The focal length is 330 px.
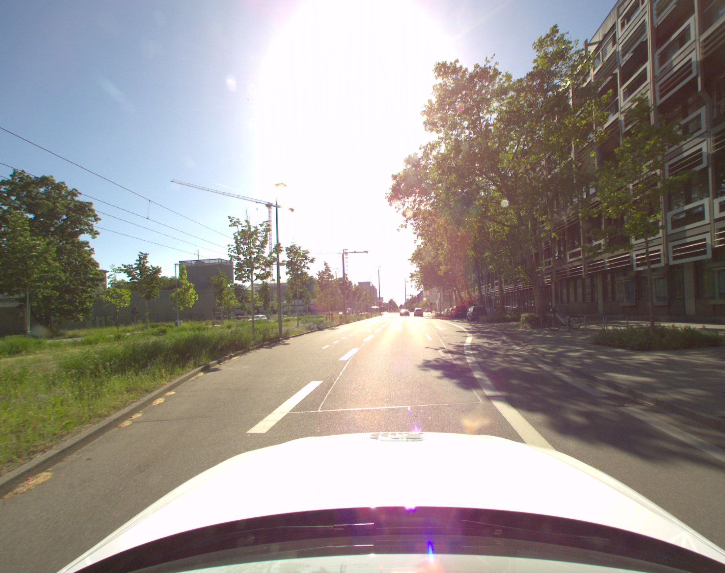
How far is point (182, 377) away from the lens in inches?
304

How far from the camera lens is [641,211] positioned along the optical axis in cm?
888

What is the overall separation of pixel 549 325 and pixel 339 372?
641 inches

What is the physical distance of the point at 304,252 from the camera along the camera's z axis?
77.2 feet

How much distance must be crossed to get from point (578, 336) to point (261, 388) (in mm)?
12630

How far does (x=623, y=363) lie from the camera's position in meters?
7.10

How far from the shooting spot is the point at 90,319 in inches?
1766

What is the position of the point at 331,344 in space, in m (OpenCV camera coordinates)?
(-1.34, 2.55, 14.65)

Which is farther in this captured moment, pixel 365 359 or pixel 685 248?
pixel 685 248

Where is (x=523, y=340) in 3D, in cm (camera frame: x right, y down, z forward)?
(701, 233, 1348)

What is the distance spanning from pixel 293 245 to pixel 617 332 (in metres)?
18.8

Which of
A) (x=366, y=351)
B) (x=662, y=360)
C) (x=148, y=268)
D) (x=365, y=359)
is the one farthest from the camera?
(x=148, y=268)

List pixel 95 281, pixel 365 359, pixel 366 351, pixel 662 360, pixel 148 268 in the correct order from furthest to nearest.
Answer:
pixel 95 281, pixel 148 268, pixel 366 351, pixel 365 359, pixel 662 360

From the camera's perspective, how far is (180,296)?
171ft

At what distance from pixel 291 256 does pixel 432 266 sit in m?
35.4

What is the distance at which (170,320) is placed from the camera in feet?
188

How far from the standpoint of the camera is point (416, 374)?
7.34 meters

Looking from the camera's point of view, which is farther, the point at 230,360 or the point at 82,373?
the point at 230,360

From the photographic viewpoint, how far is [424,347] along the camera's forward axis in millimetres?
12246

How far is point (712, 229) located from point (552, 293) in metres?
17.5

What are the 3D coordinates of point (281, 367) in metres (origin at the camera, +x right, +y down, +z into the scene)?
(-2.17, 2.20, 9.09)

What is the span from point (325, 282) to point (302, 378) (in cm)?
2517

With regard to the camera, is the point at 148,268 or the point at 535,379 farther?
the point at 148,268
